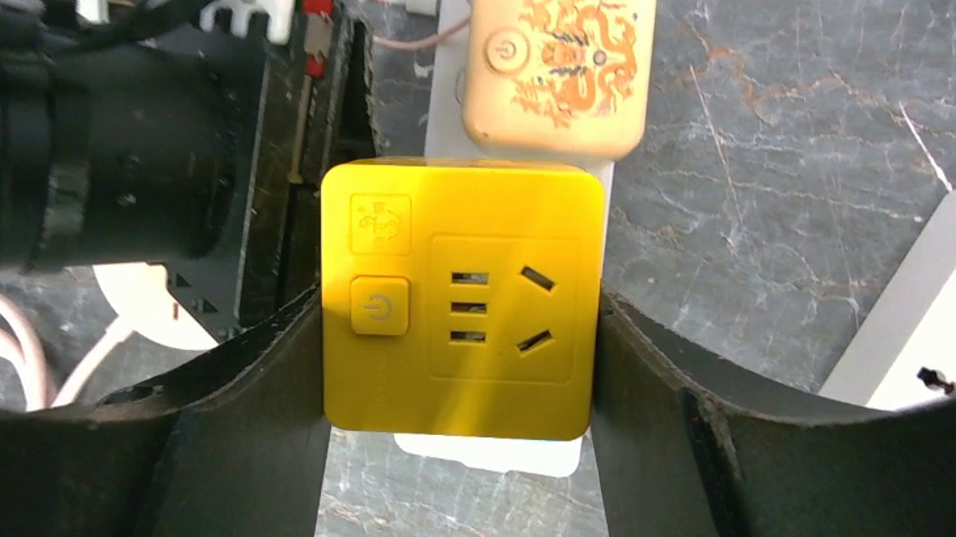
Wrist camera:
To bring the camera into contact with one of the yellow cube socket at pixel column 464, row 241 or the white adapter at pixel column 946, row 314, which needs more travel?
Answer:
the white adapter
Is the white adapter at pixel column 946, row 314 lost if only the right half of the frame is kept?
Answer:
no
If the yellow cube socket at pixel column 464, row 241 were pushed toward the right edge of the photo, would it get horizontally farther from the white adapter at pixel column 946, row 314?
Answer:
no
